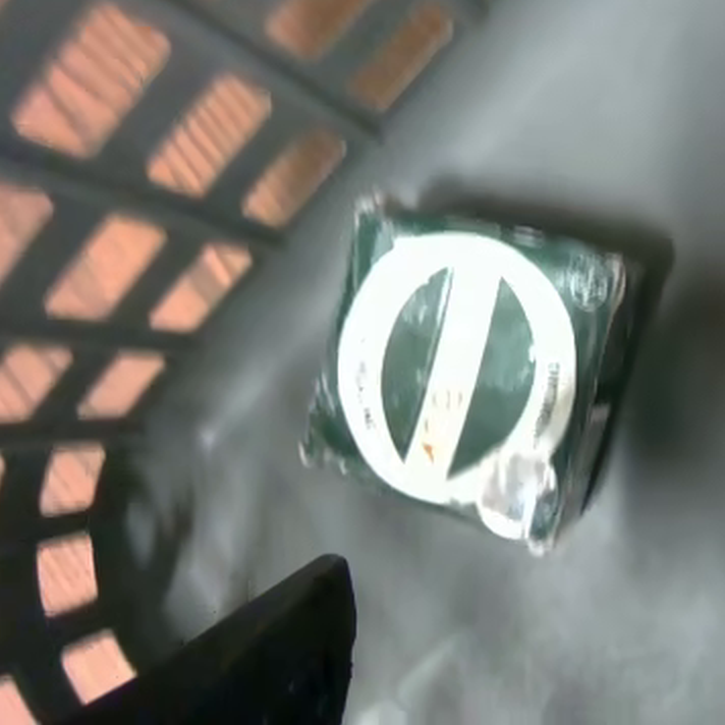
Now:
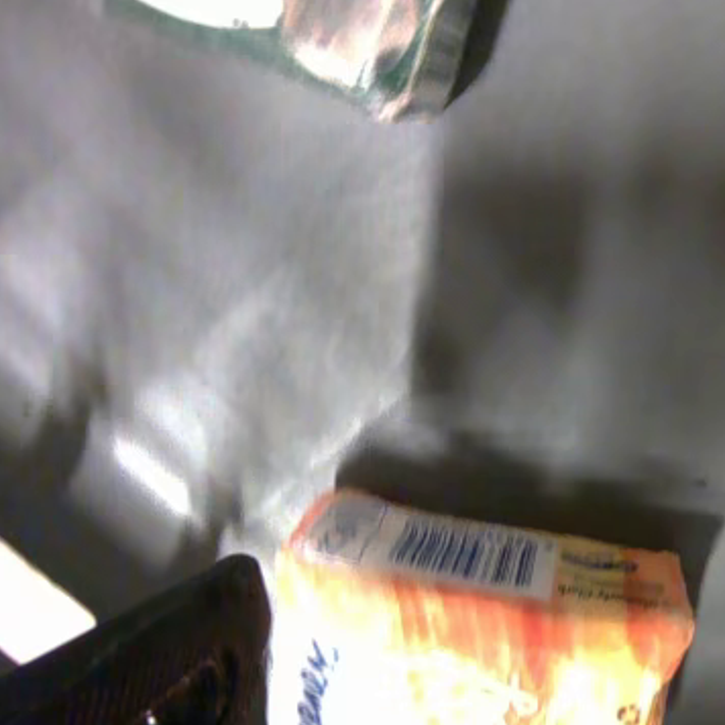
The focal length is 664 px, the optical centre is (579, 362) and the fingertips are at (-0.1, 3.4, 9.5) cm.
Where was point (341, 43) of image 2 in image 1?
[511, 514]
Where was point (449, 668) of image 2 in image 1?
out of view
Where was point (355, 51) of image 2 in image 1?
[520, 519]
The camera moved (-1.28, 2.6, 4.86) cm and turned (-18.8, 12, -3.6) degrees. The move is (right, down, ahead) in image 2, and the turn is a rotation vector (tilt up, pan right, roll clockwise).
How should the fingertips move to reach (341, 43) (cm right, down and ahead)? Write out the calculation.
Same point in image 1: (511, 514)
Lens distortion: small
Without the rotation = (511, 514) rotated by (18.8, -12, 3.6) degrees = (364, 285)
Disparity in y = 285 - 43 = 242 px
Pixels from centre = 285 - 362 = -77 px
Depth = (focal length * move down - pixels from centre * move ahead) / disparity = (664 * 2.6 - (-77) * 4.86) / 242 = (1726.4 - (-374.22)) / 242 = 2100.62 / 242 = 8.7 cm
Right of the camera = (x - centre x) * depth / focal length = (341 - 579) * 8.7 / 664 = -3.1 cm
Down from the camera = (y - centre y) * depth / focal length = (43 - 362) * 8.7 / 664 = -4.2 cm
Offset = (right, down, depth) - fingertips = (-3.1, -4.2, 8.7) - (-0.1, 3.4, 9.5) = (-3.0, -7.6, -0.8) cm
Would the fingertips close on that exact spot? no
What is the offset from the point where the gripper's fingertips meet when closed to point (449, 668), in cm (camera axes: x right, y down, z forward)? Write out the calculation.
Same point in image 1: out of view, so can't triangulate
Estimated depth: about 11.0 cm
Right of the camera = (x - centre x) * depth / focal length = (449 - 579) * 11.0 / 664 = -2.2 cm
Down from the camera = (y - centre y) * depth / focal length = (668 - 362) * 11.0 / 664 = 5.1 cm
Offset = (right, down, depth) - fingertips = (-2.2, 5.1, 11.0) - (-0.1, 3.4, 9.5) = (-2.1, 1.7, 1.5) cm
Would the fingertips close on that exact spot? no
